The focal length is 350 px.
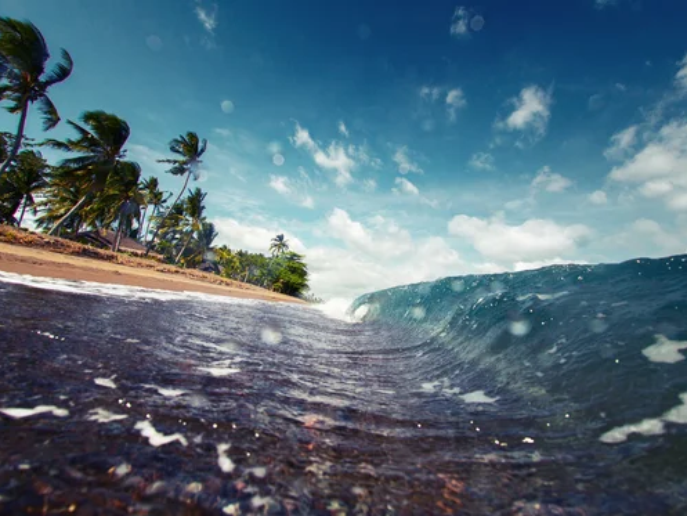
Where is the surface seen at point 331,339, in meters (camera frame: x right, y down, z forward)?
(-0.25, 1.90, 8.18)

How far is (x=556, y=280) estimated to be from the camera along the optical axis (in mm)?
9523

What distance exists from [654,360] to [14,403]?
5.13 m

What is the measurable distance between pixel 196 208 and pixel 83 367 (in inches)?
1699

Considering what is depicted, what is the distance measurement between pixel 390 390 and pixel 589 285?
6.40m

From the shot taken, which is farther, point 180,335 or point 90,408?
point 180,335

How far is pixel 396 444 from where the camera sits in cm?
237

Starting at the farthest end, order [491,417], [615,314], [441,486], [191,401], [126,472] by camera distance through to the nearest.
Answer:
1. [615,314]
2. [491,417]
3. [191,401]
4. [441,486]
5. [126,472]

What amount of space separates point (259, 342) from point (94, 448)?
4.17 m

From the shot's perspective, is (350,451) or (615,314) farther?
(615,314)

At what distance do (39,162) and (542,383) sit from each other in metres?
40.0

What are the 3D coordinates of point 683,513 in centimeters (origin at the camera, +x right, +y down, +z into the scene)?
(164, 124, 157)

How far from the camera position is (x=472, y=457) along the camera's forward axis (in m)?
2.24

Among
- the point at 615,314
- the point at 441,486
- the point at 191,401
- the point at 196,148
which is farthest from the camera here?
the point at 196,148

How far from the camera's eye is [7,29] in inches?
741

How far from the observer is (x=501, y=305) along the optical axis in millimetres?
8251

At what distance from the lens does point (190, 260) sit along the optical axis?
5132 cm

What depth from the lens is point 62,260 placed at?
604 inches

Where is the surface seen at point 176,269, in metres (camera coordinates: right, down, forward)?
(-13.69, 0.95, 30.23)

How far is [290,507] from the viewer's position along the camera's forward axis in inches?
59.2

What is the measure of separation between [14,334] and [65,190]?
40670 millimetres

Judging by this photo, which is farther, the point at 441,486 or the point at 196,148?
the point at 196,148

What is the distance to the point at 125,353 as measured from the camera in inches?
138
